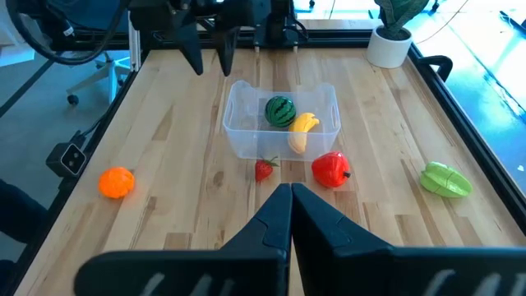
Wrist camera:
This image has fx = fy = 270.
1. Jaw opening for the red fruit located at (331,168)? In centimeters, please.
approx. 6.1 cm
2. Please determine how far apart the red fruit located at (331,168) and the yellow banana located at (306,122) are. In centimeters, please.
approx. 10.9 cm
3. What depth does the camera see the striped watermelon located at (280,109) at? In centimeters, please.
approx. 52.6 cm
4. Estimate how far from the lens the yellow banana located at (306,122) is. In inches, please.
approx. 19.6 in
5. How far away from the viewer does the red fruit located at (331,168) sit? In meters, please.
approx. 0.434 m
